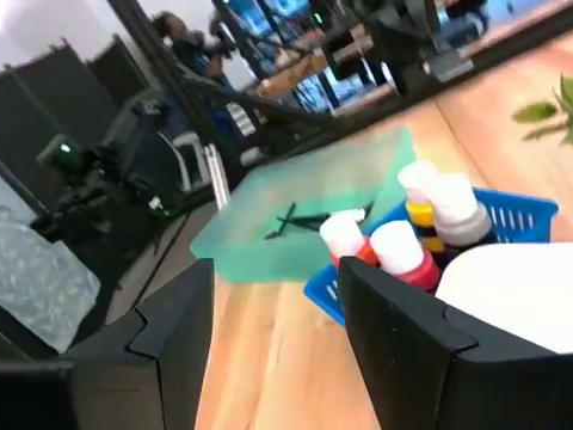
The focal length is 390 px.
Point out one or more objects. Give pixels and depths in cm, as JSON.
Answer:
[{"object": "bottles", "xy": [405, 240], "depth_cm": 25.1}]

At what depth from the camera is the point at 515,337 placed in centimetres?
7.0

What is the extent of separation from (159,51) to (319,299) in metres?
0.555

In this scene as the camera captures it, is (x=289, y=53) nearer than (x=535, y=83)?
No

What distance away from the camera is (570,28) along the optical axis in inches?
23.28

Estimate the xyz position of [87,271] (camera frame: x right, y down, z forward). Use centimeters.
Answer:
(-141.9, 40.5, 264.7)

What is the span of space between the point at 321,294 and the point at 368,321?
0.233 meters

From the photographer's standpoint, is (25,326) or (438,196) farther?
(25,326)

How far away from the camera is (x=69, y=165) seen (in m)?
0.679

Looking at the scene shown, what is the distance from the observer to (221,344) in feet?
1.359

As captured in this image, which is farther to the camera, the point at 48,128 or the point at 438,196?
the point at 48,128

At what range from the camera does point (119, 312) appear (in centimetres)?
259.8

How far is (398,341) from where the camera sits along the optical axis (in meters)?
0.082

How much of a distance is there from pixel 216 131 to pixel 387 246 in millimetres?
555

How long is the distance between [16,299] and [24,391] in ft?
8.091

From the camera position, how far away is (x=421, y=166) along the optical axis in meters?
0.295

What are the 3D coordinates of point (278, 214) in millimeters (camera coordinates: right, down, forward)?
(-14, -1, 602)

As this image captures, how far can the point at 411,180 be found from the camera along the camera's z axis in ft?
0.961
